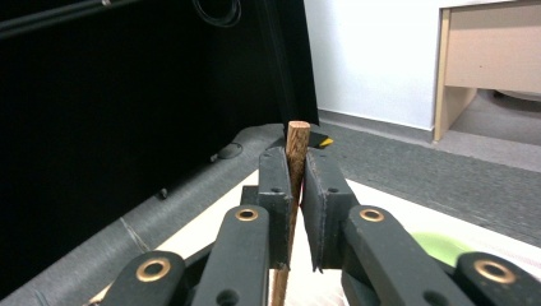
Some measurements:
Prompt: Along the viewing direction, how far away is the spot at pixel <75, 121>?
Response: About 116.5 centimeters.

Prompt: depth of the spot at pixel <21, 249>
Response: About 117.4 centimeters.

Prompt: Between the spot at pixel <50, 216> and the spot at pixel <24, 114>, which is further from where the shot was taken?
Response: The spot at pixel <50, 216>.

Prompt: Do you think the spot at pixel <202, 165> or the spot at pixel <38, 168> is closer to the camera?
Response: The spot at pixel <38, 168>.

Prompt: At what distance from the camera does the spot at pixel <471, 63> appear?
Response: About 118.4 centimeters.

